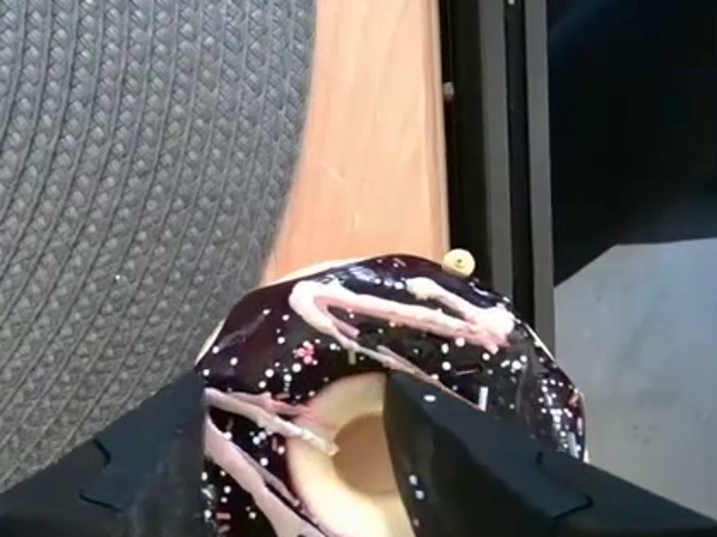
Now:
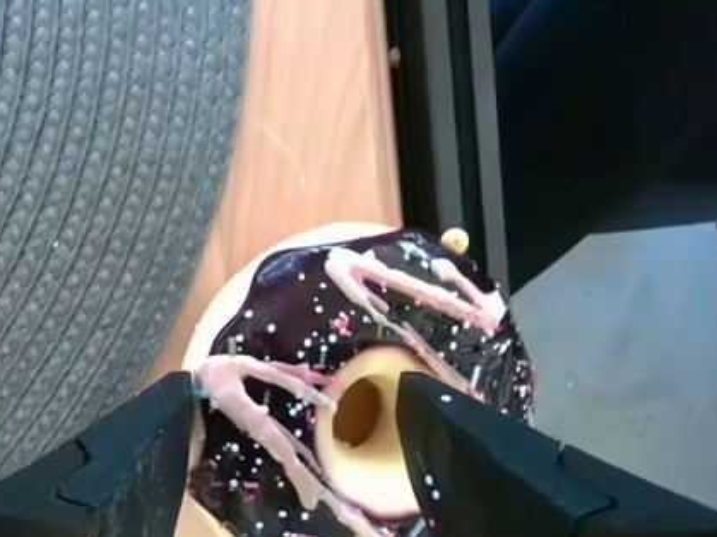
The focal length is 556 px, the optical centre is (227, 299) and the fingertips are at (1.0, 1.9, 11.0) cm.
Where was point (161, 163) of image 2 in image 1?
[223, 197]
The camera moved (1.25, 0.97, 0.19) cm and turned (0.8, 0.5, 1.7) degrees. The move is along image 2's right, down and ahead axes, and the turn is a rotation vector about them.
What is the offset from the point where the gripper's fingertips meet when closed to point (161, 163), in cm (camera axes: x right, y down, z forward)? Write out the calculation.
In image 1: (223, 197)
Lens distortion: small
With the camera's turn undone = (223, 197) rotated by (-0.8, -0.5, -1.7) degrees = (215, 205)
Shift in x = 215 - 161 = 54 px
Pixels from centre = 215 - 227 = -12 px
Depth = (focal length · move right - pixels from centre · move ahead) / shift = (556 · 1.25 - (-12) · 0.19) / 54 = (695 - (-2.28)) / 54 = 697.28 / 54 = 12.9 cm
Right of the camera = (x - centre x) · depth / focal length = (161 - 227) · 12.9 / 556 = -1.5 cm
Down from the camera = (y - centre y) · depth / focal length = (163 - 299) · 12.9 / 556 = -3.2 cm
Offset = (right, down, depth) - fingertips = (-1.5, -3.2, 12.9) - (1.0, 1.9, 11.0) = (-2.5, -5.1, 1.9) cm
Would closing now pinch that exact spot? no
